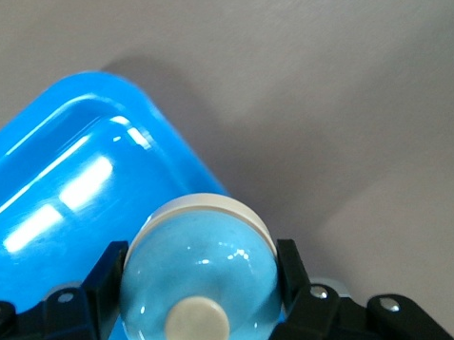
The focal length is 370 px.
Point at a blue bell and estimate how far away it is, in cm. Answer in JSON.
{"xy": [201, 271], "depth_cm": 11.7}
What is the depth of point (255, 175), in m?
0.215
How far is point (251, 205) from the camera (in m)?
0.217
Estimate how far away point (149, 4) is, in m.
0.207
